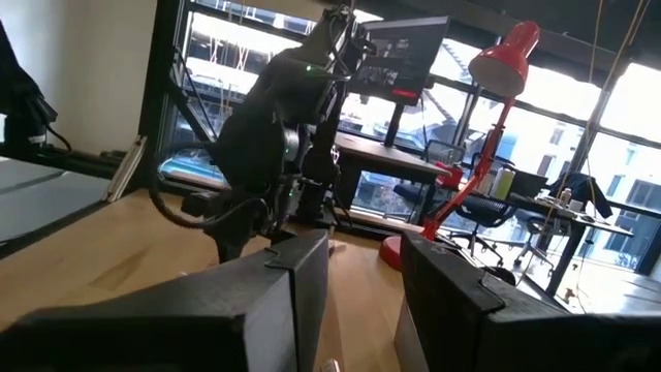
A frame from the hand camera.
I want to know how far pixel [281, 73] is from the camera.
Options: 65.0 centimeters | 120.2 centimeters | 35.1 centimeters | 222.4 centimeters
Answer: 35.1 centimeters
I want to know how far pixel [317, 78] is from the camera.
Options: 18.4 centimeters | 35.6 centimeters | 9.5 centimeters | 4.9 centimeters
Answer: 35.6 centimeters
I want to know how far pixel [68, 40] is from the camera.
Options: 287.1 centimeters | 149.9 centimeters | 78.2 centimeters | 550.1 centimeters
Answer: 287.1 centimeters
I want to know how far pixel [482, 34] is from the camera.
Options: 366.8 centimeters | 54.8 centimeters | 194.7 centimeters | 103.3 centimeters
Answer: 366.8 centimeters
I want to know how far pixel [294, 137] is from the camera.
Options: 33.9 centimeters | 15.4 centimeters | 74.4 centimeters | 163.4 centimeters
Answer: 33.9 centimeters
